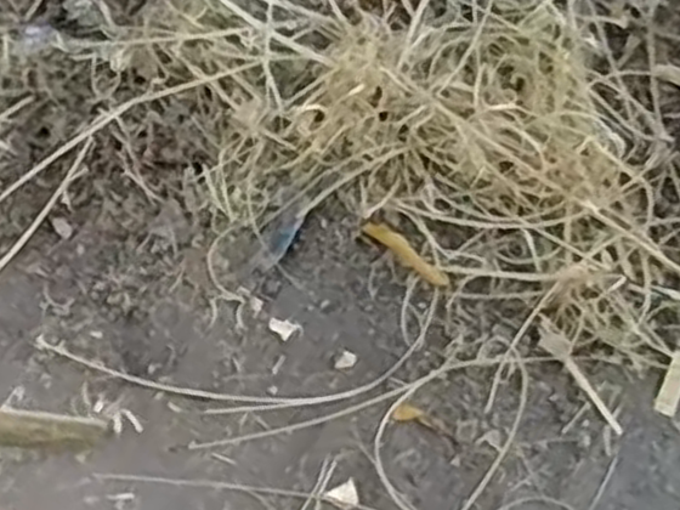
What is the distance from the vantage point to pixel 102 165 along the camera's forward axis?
0.808 m

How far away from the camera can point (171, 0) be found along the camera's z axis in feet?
2.668

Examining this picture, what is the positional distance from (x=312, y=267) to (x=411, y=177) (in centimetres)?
11.9

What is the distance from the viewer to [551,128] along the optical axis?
791mm

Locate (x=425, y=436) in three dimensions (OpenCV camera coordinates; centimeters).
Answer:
(7.4, 15.6, 77.8)

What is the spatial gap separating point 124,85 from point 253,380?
283mm

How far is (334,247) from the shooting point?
0.812 m

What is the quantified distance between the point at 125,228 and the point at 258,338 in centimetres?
15.1

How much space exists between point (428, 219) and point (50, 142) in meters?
0.338

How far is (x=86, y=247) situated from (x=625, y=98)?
1.687 ft

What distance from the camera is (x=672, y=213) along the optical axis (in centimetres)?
84.8

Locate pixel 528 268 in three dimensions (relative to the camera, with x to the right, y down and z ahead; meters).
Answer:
(0.168, 0.012, 0.801)

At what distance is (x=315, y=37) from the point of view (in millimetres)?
842

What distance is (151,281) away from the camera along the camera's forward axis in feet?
2.637

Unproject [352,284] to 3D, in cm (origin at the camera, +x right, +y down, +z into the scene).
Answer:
(1.1, 2.7, 81.5)

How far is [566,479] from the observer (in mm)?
763

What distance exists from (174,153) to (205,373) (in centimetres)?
19.8

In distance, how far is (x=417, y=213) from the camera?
31.95 inches
